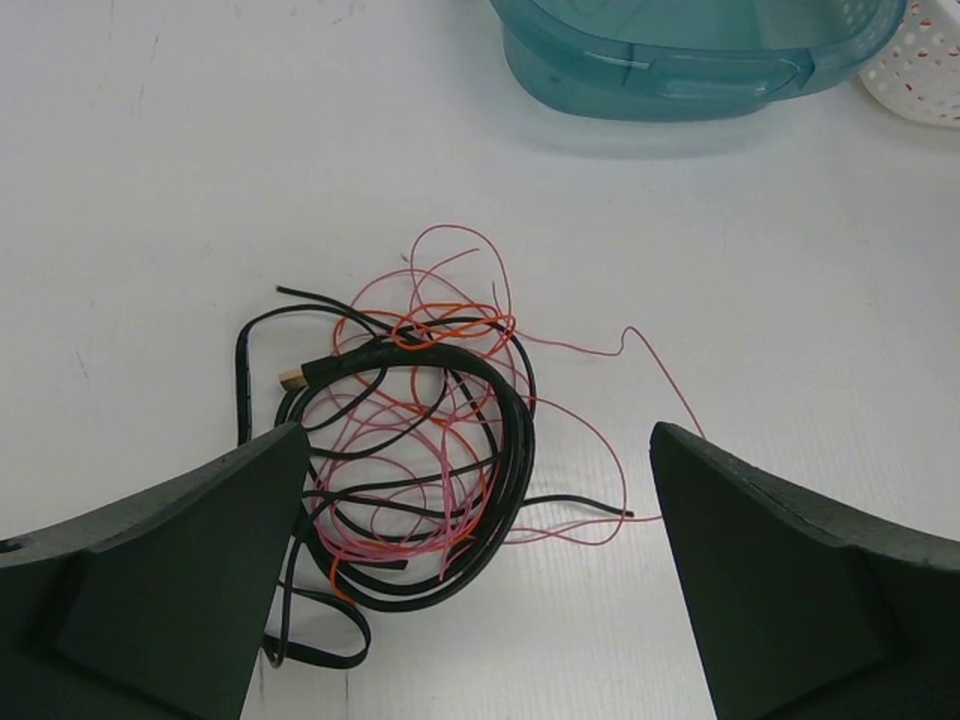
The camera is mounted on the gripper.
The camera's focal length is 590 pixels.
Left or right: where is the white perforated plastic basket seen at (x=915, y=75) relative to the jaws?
Right, I think.
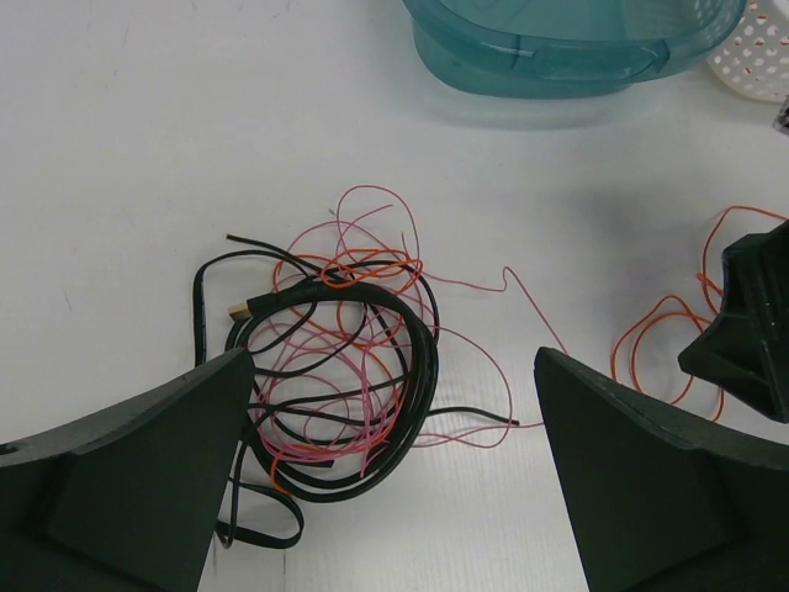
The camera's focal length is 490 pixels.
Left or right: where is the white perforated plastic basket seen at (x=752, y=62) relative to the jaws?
Right, I think.
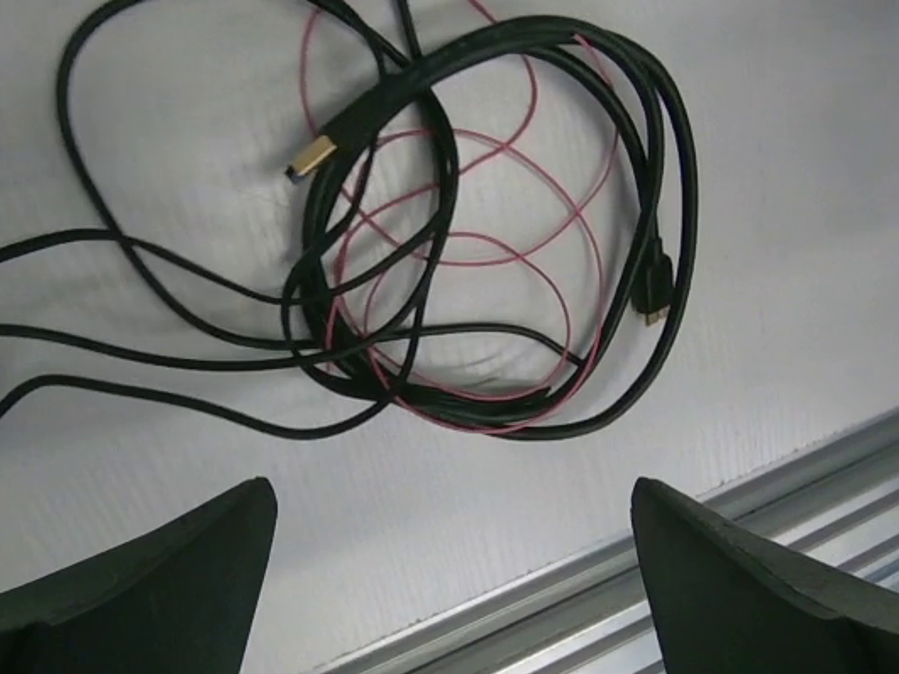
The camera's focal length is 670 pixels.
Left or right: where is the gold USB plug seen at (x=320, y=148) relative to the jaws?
Left, I think.
